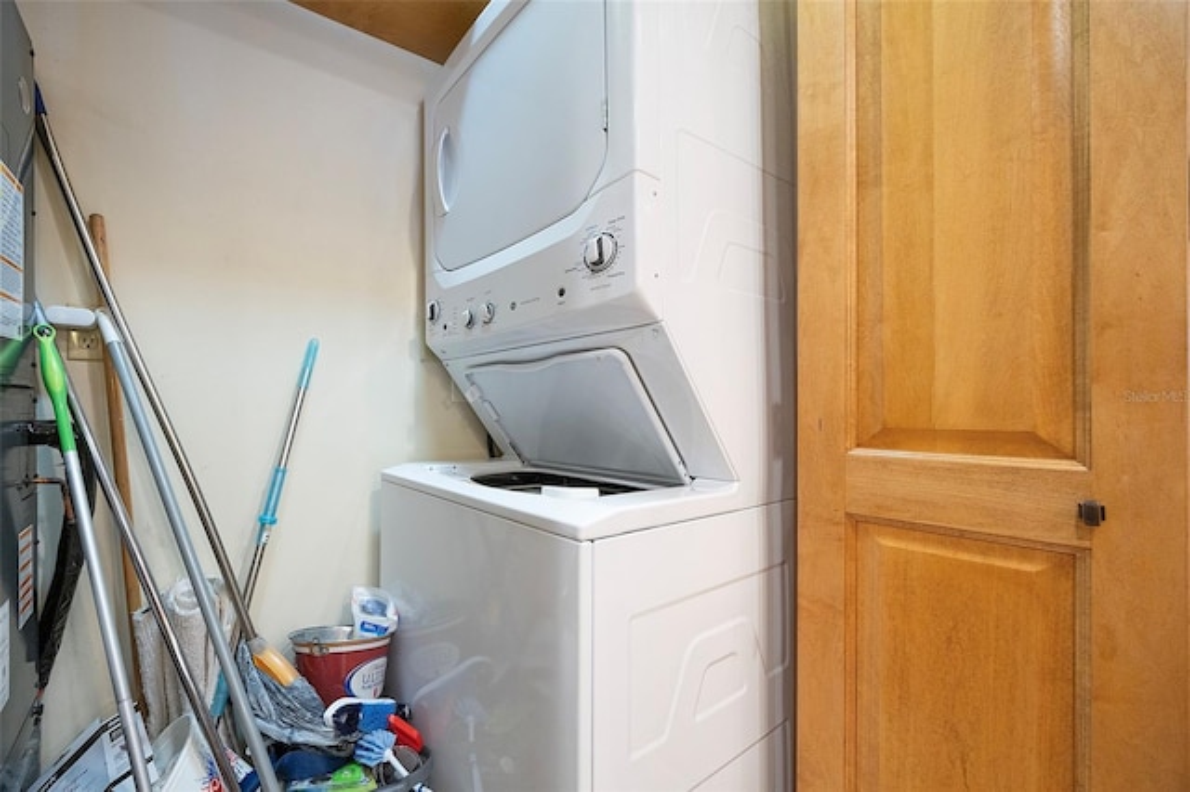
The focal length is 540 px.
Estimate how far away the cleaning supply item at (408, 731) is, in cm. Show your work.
Edges: (388, 721), (424, 749)
True size ≈ 11.4 cm
Apparent size = √((424 - 388)² + (749 - 721)²) = 46 px
Depth = focal length · true size / apparent size = 540 · 11.4 / 46 = 133.8 cm
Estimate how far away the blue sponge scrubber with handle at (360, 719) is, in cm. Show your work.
Edges: (323, 713), (397, 712)
True size ≈ 19.0 cm
Apparent size = √((397 - 323)² + (713 - 712)²) = 74 px
Depth = focal length · true size / apparent size = 540 · 19.0 / 74 = 138.6 cm
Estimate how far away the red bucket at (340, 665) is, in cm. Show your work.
Edges: (290, 645), (390, 645)
True size ≈ 27.3 cm
Apparent size = 390 - 290 = 100 px
Depth = focal length · true size / apparent size = 540 · 27.3 / 100 = 147.4 cm
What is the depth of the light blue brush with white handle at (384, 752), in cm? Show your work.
Edges: (357, 739), (408, 774)
True size ≈ 15.0 cm
Apparent size = √((408 - 357)² + (774 - 739)²) = 62 px
Depth = focal length · true size / apparent size = 540 · 15.0 / 62 = 130.6 cm
